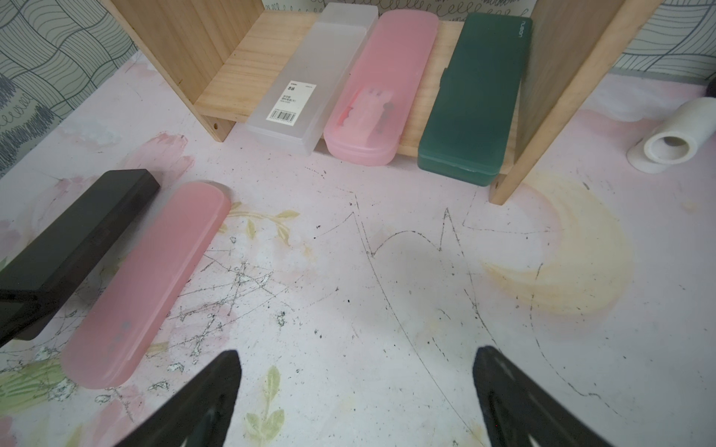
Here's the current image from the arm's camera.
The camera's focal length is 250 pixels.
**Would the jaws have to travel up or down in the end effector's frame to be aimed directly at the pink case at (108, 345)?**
Down

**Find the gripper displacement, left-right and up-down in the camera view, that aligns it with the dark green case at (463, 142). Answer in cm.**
Right 9.2cm, then up 4.7cm

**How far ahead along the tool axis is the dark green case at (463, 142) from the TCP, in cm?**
15.8cm

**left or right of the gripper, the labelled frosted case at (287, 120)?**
Left

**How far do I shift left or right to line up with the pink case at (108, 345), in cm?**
Left 24.4cm

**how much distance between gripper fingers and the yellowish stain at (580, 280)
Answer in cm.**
26.2cm

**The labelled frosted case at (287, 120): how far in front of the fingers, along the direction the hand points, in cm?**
19.9cm

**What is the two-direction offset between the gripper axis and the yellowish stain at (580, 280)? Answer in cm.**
Right 21.7cm, then down 7.0cm

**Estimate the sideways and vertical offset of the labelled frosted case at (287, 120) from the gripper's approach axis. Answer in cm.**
Left 6.8cm, then up 5.8cm

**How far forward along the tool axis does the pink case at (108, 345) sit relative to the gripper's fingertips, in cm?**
10.4cm

